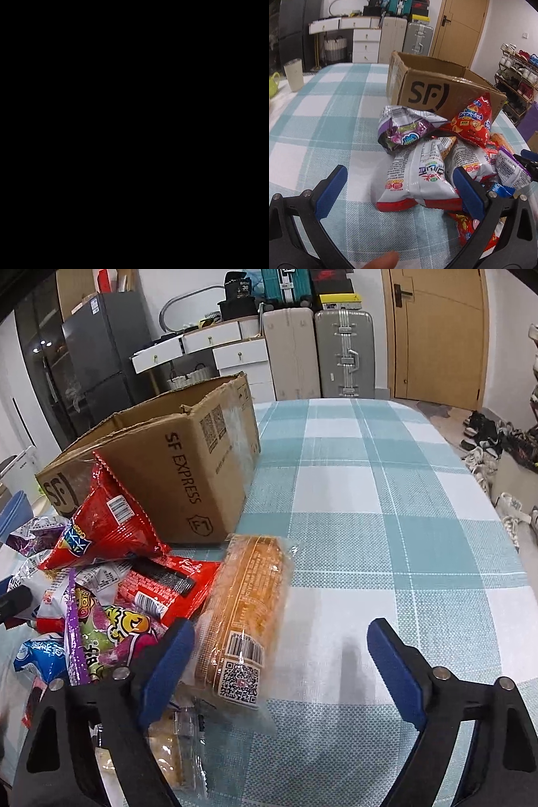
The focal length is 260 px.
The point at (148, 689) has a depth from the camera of 62 mm.
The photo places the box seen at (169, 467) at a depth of 155 mm.
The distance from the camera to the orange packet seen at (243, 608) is 133 mm.
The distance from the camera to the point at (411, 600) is 148 mm.
